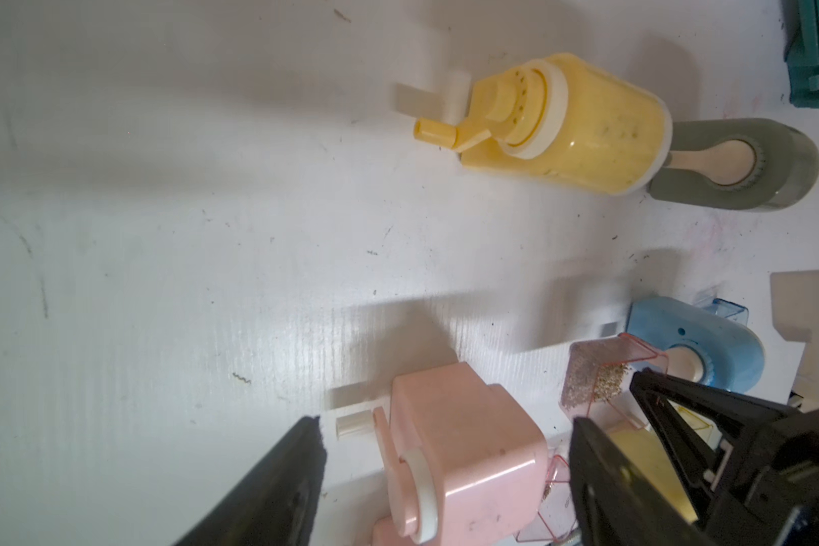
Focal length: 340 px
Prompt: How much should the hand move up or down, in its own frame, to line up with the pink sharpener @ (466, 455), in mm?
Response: 63 down

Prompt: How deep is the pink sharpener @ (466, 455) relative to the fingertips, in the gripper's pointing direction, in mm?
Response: 35

